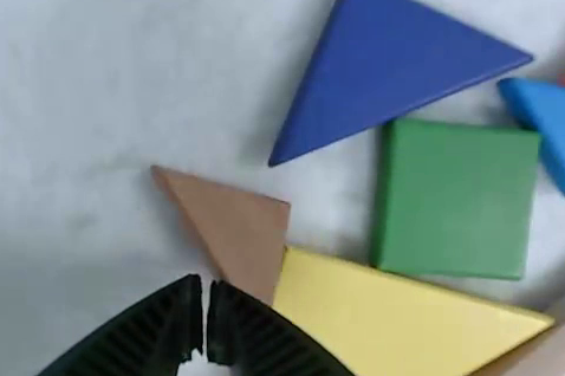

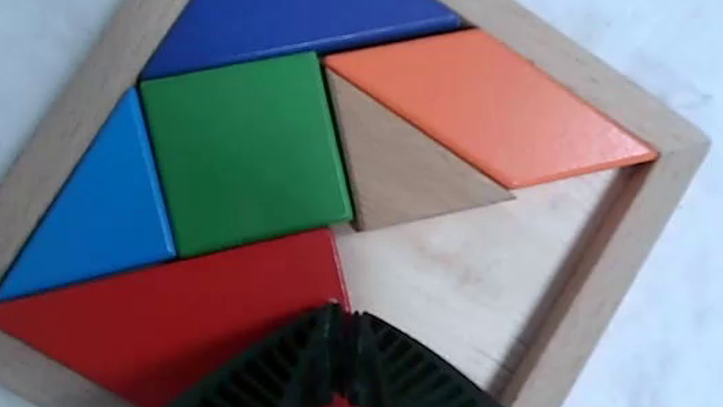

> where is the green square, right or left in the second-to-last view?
Right
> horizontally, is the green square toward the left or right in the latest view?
Left
